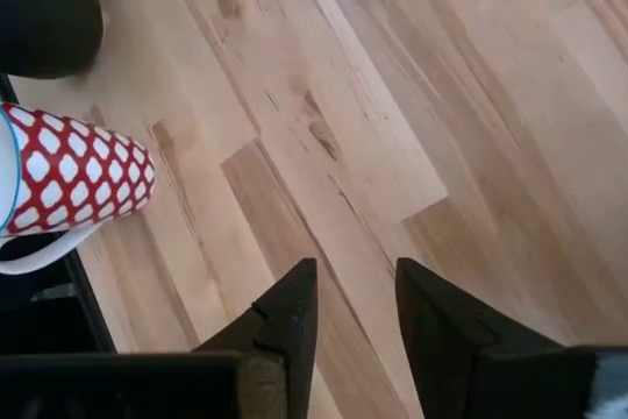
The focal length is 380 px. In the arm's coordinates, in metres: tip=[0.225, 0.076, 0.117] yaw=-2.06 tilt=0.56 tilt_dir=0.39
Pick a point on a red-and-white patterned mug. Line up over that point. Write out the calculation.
Red-and-white patterned mug: pixel (45, 174)
Where the gripper would land: (438, 239)
Offset right in the image ≈ -0.207 m
Offset up in the image ≈ 0.038 m
Image right, in the arm's axes = (cos(yaw), sin(yaw)) = (cos(-2.06), sin(-2.06)) = (-0.470, -0.883)
Image up, in the arm's axes = (-sin(yaw), cos(yaw)) = (0.883, -0.470)
Move = offset right * image right + offset up * image up = -0.207 * (-0.470, -0.883) + 0.038 * (0.883, -0.470) = (0.131, 0.165) m
New position = tip + move = (0.225, 0.076) + (0.131, 0.165) = (0.356, 0.241) m
Distance to move = sqrt(0.131^2 + 0.165^2) = 0.211 m
Already lined up (within 0.02 m)? 0.211 >= 0.02, so no
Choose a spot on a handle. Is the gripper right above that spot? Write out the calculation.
Handle: pixel (35, 261)
Where the gripper would land: (438, 239)
Offset right in the image ≈ -0.270 m
Offset up in the image ≈ -0.020 m
Image right, in the arm's axes = (cos(yaw), sin(yaw)) = (cos(-2.06), sin(-2.06)) = (-0.470, -0.883)
Image up, in the arm's axes = (-sin(yaw), cos(yaw)) = (0.883, -0.470)
Move = offset right * image right + offset up * image up = -0.270 * (-0.470, -0.883) + (-0.020) * (0.883, -0.470) = (0.109, 0.248) m
New position = tip + move = (0.225, 0.076) + (0.109, 0.248) = (0.334, 0.324) m
Distance to move = sqrt(0.109^2 + 0.248^2) = 0.271 m
Lined up (within 0.02 m)? 0.271 >= 0.02, so no
